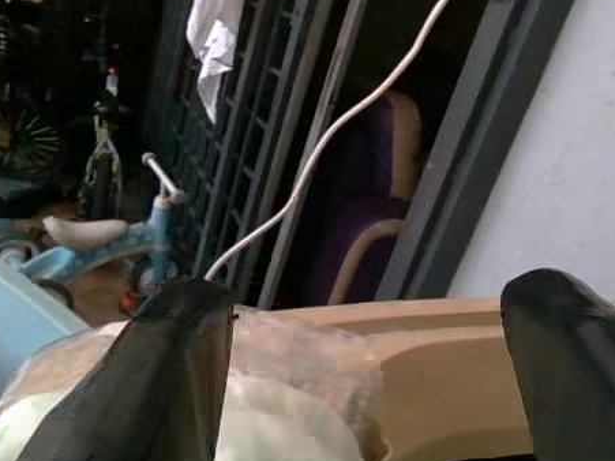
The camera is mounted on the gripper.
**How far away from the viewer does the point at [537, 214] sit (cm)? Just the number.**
67.5

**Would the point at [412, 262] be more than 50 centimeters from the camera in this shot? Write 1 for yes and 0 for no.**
1

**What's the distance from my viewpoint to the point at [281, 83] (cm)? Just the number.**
145.4

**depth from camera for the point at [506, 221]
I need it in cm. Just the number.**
71.8

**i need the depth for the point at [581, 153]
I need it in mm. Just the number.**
634

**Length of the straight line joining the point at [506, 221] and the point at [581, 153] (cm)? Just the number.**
12.9

